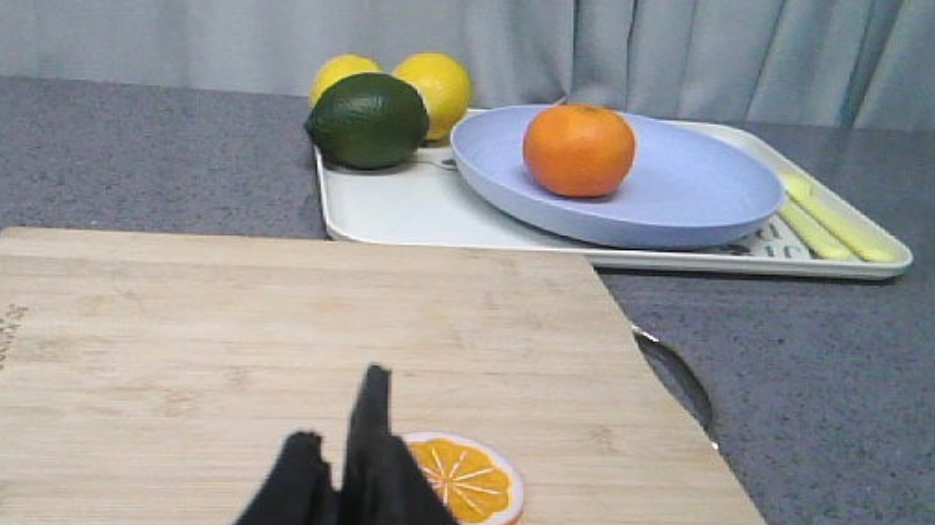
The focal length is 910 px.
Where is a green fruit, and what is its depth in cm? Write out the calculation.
Position in the image: (366, 125)
Opposite edges: (330, 161), (407, 83)
Size in pixels = sqrt((407 - 330)^2 + (161 - 83)^2) = 110 px
True size: about 7.6 cm
Depth = focal length * true size / size in pixels = 910 * 7.6 / 110 = 62.9 cm
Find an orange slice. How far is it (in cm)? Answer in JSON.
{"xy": [473, 481], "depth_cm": 34.4}
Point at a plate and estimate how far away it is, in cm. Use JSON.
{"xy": [692, 193], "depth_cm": 67.4}
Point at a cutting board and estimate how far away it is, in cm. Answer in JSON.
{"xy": [112, 394], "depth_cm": 37.7}
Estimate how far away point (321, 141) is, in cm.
63.9
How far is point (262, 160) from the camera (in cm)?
66.6
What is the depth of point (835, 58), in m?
0.851
